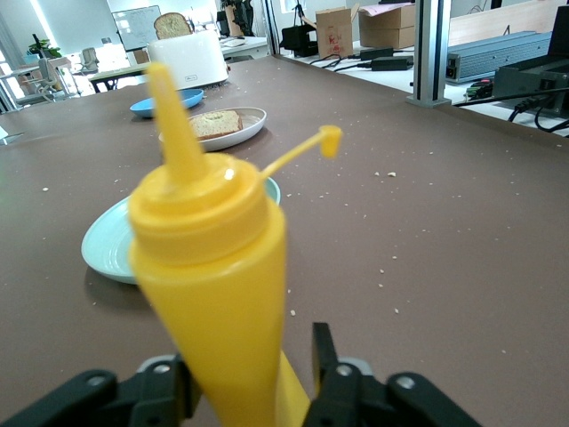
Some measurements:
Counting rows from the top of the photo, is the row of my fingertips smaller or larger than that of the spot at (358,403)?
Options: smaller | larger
smaller
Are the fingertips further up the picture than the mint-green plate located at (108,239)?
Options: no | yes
no
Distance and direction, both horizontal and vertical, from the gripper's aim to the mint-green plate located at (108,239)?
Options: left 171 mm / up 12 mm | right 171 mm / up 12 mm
left 171 mm / up 12 mm
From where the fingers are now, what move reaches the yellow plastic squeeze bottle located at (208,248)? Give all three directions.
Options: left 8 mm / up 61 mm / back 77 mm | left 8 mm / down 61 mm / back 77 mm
left 8 mm / up 61 mm / back 77 mm
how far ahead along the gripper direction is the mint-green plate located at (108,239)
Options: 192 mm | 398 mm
192 mm
